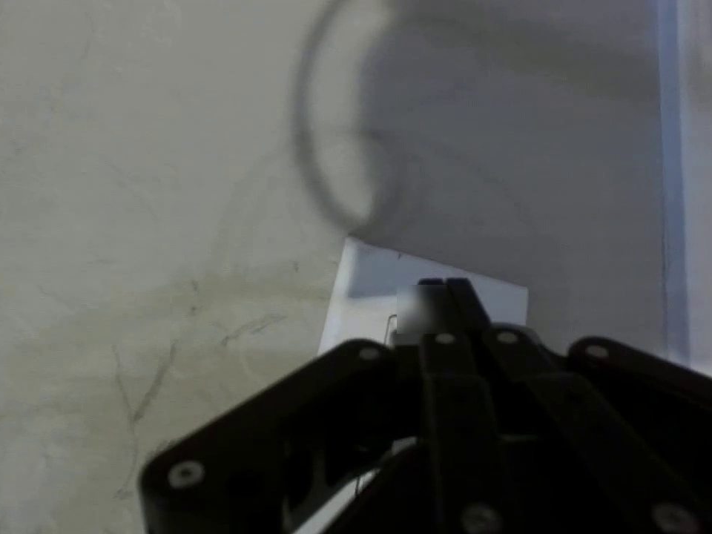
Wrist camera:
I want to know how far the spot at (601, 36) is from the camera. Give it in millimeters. It's 295 mm away.
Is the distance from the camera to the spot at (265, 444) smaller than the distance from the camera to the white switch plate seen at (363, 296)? Yes.
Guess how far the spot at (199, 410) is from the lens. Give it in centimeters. Close to 18.5 cm.
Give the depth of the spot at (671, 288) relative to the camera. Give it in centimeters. Around 25.0 cm.
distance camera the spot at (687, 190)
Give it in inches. I'd estimate 10.7 in.
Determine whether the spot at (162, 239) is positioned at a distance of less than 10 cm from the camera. No.
